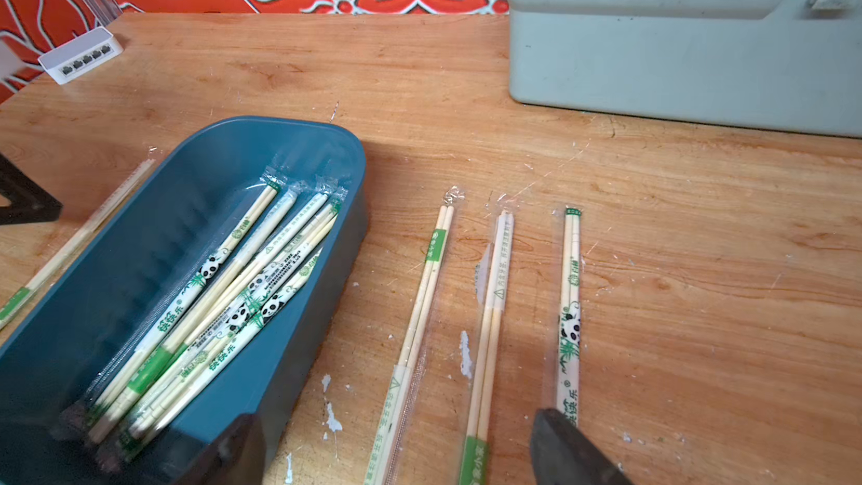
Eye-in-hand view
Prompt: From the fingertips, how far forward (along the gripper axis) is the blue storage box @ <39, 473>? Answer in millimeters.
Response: ~45 mm

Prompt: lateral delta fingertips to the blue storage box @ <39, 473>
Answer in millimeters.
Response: 187 mm to the left

